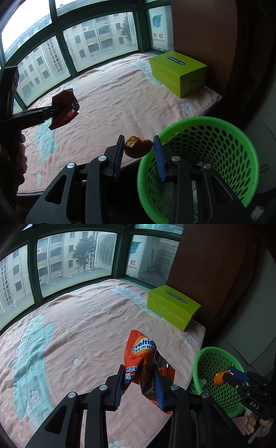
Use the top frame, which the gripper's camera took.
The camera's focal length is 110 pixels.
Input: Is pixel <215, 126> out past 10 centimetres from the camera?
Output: yes
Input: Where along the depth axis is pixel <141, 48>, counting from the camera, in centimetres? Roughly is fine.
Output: about 81 centimetres
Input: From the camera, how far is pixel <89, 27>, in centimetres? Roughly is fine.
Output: about 53 centimetres
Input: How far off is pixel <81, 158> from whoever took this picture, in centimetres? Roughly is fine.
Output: about 24 centimetres
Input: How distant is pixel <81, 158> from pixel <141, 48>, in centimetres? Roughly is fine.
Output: about 90 centimetres
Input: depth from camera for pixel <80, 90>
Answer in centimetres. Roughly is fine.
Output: about 51 centimetres
